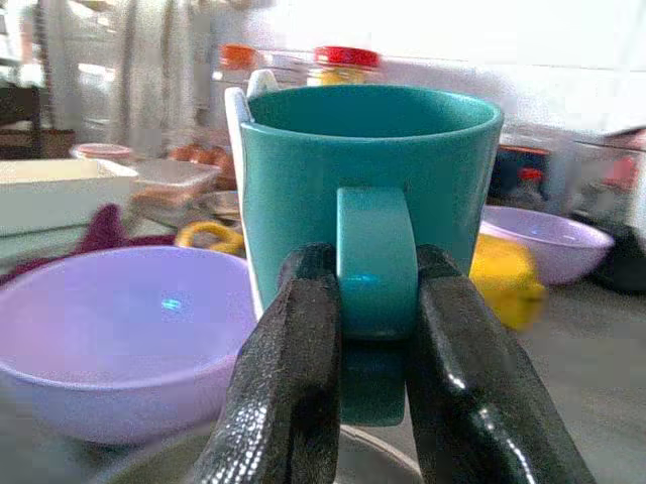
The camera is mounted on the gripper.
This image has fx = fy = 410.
What's the depth of point (174,58) in this frame? Answer in centimetres.
86.6 centimetres
Give the pixel coordinates of the teal mug.
(368,202)
